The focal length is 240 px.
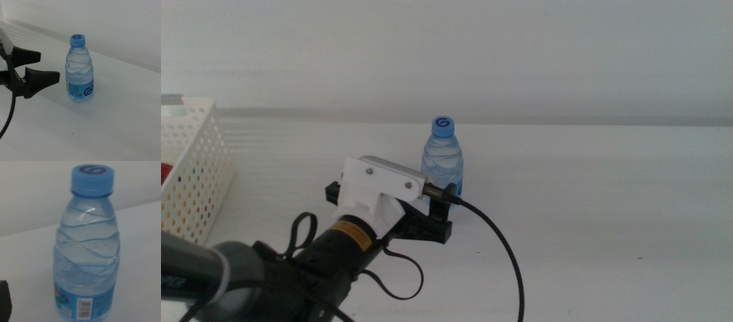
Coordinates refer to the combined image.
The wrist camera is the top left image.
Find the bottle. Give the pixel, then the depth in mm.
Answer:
(80, 70), 525 mm

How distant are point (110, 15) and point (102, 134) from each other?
0.359 meters

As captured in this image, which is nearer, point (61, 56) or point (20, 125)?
point (20, 125)

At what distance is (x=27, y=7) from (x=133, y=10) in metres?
0.403

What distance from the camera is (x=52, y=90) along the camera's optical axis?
615 millimetres

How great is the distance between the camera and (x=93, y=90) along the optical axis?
2.036ft

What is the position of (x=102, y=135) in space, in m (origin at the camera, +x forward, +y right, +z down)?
(0.504, 0.047, 0.115)

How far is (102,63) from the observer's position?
28.46 inches

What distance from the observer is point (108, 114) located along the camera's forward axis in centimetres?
55.4

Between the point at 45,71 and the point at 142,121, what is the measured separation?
0.250 meters

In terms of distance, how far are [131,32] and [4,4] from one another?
0.521m

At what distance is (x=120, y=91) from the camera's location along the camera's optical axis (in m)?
0.618

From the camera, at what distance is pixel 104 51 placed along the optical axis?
2.554ft

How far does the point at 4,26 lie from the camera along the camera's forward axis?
92.0 cm

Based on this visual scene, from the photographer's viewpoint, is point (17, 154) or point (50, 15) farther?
point (50, 15)

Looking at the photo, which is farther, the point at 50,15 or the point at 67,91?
the point at 50,15

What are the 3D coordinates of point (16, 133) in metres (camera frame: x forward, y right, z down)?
(0.499, -0.134, 0.112)

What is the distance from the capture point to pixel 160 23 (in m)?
0.631
